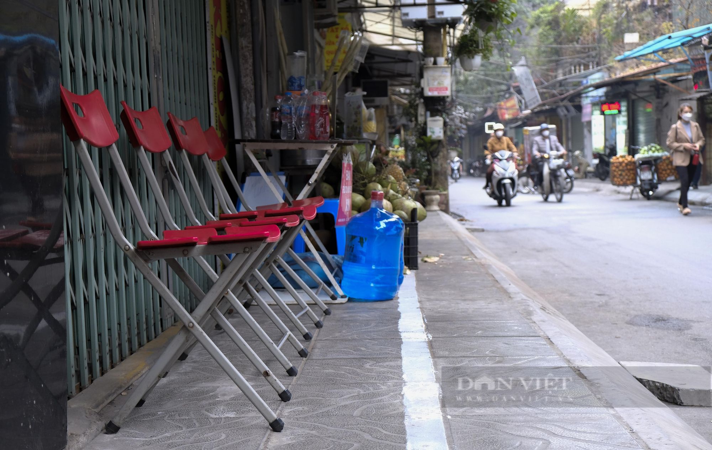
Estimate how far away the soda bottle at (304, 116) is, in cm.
497.7
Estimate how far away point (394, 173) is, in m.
7.934
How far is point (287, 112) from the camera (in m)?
4.957
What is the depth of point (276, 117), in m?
5.008
